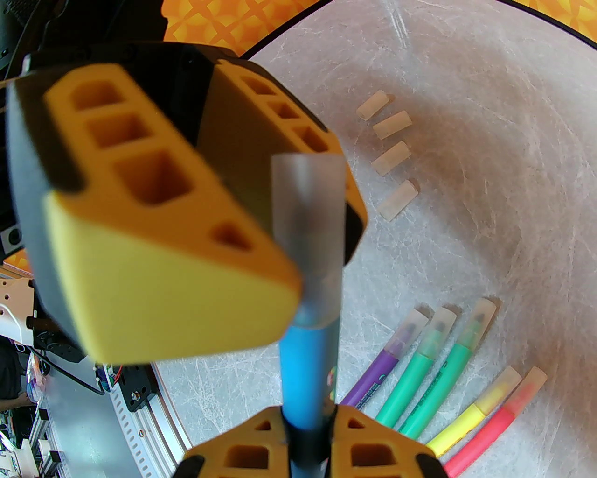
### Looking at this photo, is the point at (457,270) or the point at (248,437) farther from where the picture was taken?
The point at (457,270).

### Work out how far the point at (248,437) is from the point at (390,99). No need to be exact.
~13 inches.

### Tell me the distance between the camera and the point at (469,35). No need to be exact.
~11 inches.

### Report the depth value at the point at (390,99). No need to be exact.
~12 inches.

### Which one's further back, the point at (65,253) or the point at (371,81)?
The point at (371,81).

